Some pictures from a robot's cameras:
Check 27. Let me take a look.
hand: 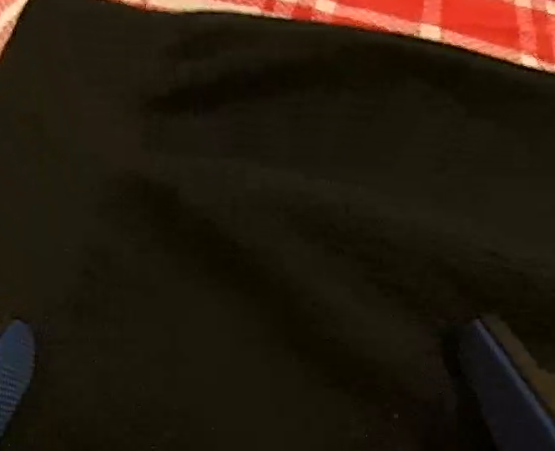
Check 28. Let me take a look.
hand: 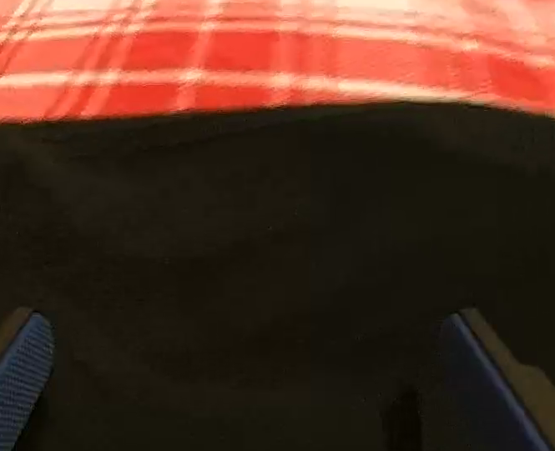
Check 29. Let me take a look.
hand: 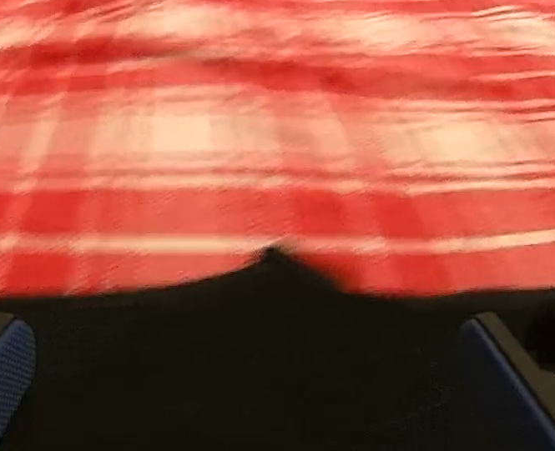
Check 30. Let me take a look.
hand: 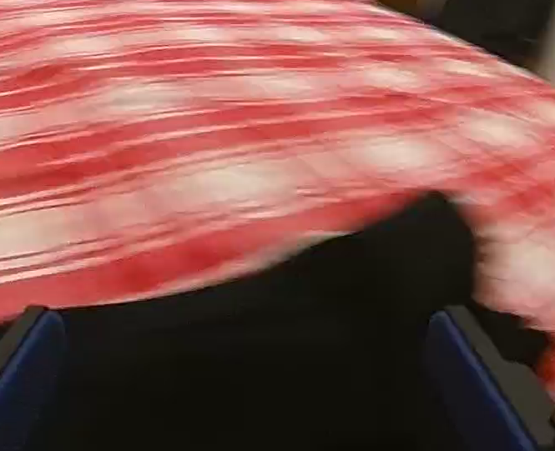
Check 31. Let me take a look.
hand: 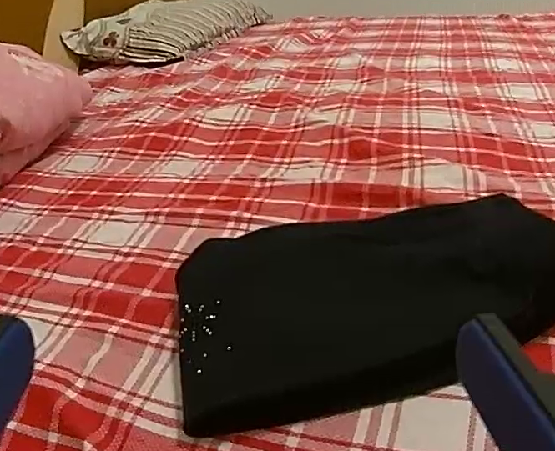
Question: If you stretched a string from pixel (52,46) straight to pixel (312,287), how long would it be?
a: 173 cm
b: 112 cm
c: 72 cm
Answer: b

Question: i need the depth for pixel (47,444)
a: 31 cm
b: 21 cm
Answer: a

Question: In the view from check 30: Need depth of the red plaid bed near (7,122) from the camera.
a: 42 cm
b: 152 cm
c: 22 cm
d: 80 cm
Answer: a

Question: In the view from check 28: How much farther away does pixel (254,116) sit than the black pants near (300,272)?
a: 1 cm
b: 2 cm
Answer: b

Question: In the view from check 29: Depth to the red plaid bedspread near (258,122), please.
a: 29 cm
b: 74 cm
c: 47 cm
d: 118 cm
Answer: a

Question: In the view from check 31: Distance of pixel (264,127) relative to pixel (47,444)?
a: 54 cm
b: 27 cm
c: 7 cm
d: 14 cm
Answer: a

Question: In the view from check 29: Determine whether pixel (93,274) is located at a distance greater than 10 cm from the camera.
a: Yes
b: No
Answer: a

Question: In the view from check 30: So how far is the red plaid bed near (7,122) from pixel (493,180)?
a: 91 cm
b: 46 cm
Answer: b

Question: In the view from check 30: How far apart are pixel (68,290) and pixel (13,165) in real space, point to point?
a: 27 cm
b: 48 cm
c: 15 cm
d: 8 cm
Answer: c

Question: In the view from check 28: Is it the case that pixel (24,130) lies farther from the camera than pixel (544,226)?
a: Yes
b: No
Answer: a

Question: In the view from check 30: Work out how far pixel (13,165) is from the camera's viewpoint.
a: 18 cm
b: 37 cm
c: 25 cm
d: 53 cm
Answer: b

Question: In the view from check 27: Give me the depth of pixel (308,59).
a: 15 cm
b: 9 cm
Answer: a

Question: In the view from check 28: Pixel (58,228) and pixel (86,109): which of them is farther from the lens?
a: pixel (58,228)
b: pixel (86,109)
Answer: b

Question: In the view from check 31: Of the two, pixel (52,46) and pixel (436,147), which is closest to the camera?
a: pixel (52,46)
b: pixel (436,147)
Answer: b

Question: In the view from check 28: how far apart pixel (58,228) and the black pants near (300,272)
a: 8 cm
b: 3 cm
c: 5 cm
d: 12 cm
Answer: a

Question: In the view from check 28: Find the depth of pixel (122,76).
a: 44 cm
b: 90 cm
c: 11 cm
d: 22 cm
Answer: d

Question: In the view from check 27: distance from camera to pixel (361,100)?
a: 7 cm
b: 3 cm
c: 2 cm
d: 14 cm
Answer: d

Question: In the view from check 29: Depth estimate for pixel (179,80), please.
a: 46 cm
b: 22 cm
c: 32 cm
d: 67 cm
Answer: c

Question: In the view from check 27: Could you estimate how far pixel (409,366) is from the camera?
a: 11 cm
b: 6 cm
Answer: a

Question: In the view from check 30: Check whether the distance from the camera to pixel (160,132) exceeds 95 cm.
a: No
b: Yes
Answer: a

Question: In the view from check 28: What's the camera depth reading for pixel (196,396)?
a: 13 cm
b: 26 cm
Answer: a

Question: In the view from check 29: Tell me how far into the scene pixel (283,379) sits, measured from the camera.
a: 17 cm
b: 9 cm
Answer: a

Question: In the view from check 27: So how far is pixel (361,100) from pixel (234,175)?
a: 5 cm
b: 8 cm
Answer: a

